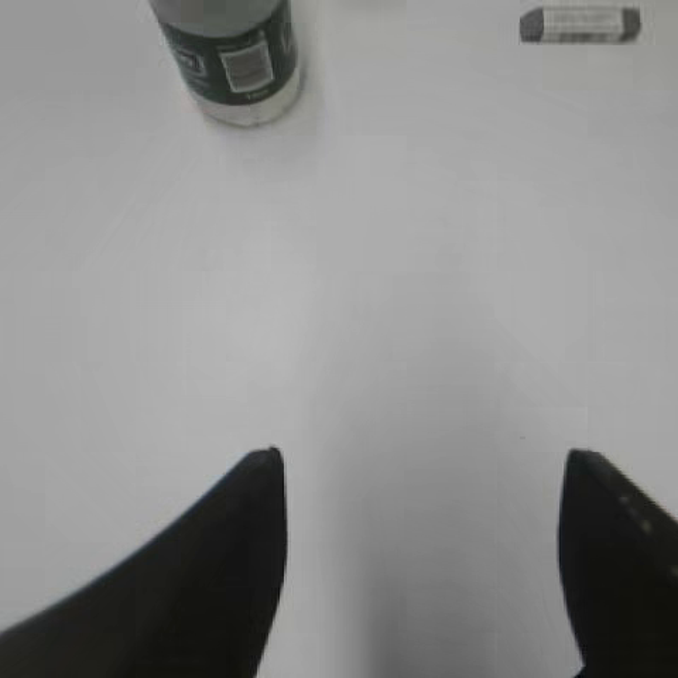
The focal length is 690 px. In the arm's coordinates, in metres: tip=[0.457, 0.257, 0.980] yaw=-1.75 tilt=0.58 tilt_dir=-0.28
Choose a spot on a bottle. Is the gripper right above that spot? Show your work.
Bottle: pixel (232, 45)
Where the gripper would land: (382, 482)
Offset right in the picture ~ -0.070 m
Offset up in the picture ~ 0.183 m
Picture right, in the arm's axes = (cos(yaw), sin(yaw)) = (cos(-1.75), sin(-1.75)) = (-0.178, -0.984)
Picture up, in the arm's axes = (-sin(yaw), cos(yaw)) = (0.984, -0.178)
Move = offset right * picture right + offset up * picture up = -0.070 * (-0.178, -0.984) + 0.183 * (0.984, -0.178) = (0.193, 0.036) m
New position = tip + move = (0.457, 0.257) + (0.193, 0.036) = (0.650, 0.293) m
Length of the move = sqrt(0.193**2 + 0.036**2) = 0.196 m
Lined up (within 0.02 m)? 0.196 >= 0.02, so no
